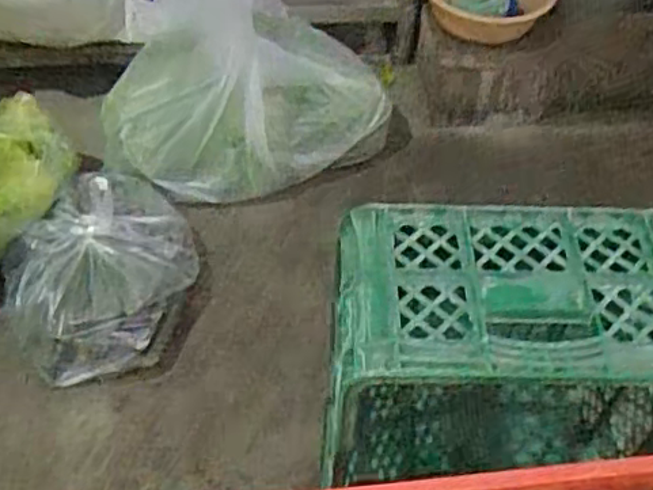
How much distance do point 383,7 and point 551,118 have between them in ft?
1.567

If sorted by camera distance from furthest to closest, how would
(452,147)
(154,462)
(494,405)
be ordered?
(452,147) → (154,462) → (494,405)

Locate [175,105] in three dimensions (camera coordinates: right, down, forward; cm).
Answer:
(-28.5, -26.5, 143.2)

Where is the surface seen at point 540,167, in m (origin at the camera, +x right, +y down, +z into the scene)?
(0.515, -0.188, 1.839)

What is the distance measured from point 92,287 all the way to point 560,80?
3.695 feet

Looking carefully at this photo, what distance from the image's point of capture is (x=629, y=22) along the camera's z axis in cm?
176.3

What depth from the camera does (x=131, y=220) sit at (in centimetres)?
137.9

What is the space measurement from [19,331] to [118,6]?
684mm

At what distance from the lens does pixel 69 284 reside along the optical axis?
128.8 cm

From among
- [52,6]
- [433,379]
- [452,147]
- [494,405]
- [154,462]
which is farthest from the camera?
[452,147]

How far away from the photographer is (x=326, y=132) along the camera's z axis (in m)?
1.579

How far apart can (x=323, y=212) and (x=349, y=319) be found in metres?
1.038

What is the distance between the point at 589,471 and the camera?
0.677 meters

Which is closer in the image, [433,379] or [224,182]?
[433,379]

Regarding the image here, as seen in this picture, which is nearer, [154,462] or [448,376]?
[448,376]

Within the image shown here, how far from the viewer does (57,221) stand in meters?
1.335

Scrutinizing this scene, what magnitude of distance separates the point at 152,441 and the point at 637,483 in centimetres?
83.6

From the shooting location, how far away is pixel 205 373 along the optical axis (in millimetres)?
1312

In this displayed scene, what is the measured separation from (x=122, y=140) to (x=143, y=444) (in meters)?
0.573

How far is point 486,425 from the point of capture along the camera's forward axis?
3.081 feet

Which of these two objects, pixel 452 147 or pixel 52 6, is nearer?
pixel 52 6

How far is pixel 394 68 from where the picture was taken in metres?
1.908

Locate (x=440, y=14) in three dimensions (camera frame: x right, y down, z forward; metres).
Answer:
(0.263, -0.536, 1.749)
